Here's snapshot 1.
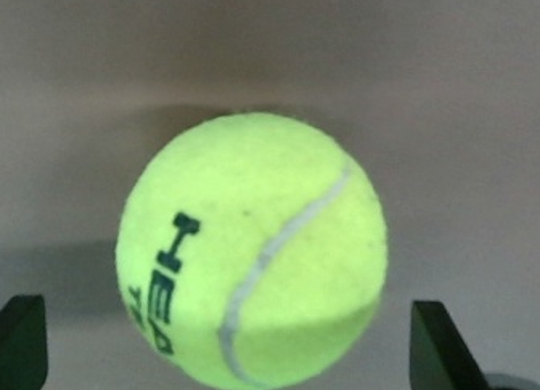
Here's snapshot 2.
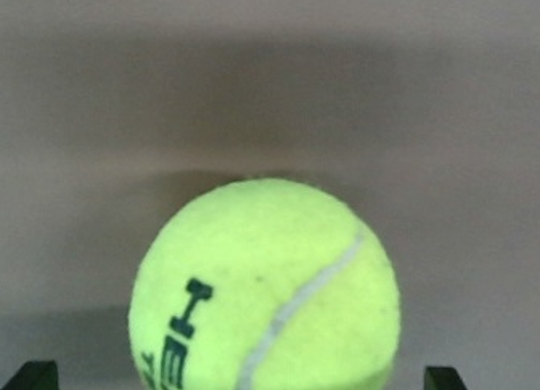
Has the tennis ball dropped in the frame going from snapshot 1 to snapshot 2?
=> yes
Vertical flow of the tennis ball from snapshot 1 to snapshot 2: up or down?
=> down
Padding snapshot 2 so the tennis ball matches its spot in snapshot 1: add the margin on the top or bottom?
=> bottom
